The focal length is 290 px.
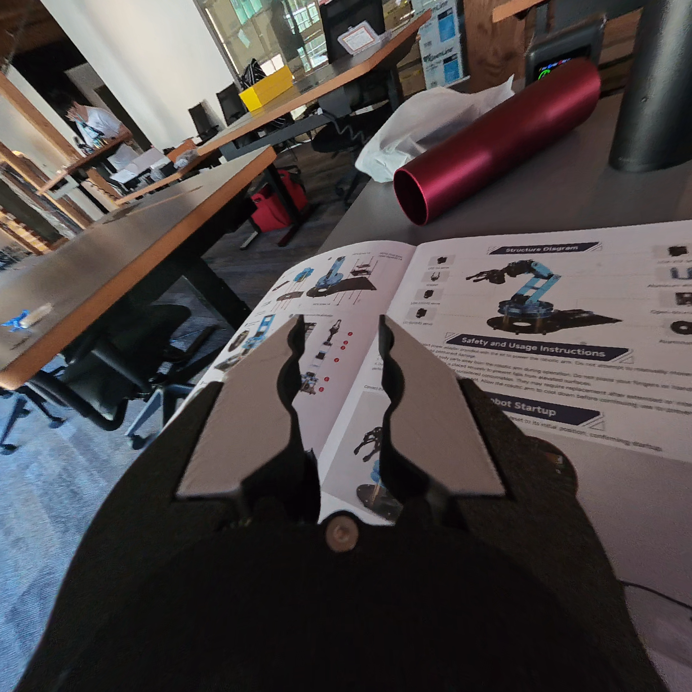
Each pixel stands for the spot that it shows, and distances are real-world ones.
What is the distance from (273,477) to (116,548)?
30mm

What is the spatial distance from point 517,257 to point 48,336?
2.110 ft

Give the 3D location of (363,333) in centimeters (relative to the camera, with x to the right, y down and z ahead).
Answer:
(1.4, -1.0, 23.7)

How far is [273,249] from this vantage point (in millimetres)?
2283

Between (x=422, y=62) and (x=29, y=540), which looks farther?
(x=422, y=62)

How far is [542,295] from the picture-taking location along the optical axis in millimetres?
197

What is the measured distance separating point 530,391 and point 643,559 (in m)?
0.076

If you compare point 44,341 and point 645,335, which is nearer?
point 645,335

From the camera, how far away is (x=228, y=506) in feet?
0.197

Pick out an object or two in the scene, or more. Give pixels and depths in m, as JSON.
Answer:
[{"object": "grey table", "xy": [374, 209], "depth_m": 0.382}, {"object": "open instruction booklet", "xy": [487, 337], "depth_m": 0.193}, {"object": "red metal tube", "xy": [498, 146], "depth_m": 0.273}, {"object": "dark pole", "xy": [655, 93], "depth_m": 0.200}, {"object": "white plastic bag", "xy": [423, 119], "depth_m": 0.359}]

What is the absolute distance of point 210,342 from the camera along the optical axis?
69.20 inches

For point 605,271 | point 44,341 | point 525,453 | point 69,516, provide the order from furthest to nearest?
point 69,516 > point 44,341 > point 605,271 > point 525,453

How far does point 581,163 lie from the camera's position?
0.271m

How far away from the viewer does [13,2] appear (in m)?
4.447

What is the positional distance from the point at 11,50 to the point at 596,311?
28.410ft

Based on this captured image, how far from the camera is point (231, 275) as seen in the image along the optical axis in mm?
2315

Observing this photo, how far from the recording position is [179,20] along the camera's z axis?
12.370 feet

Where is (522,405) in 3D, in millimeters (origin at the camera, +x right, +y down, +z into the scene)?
(96, 32, 158)
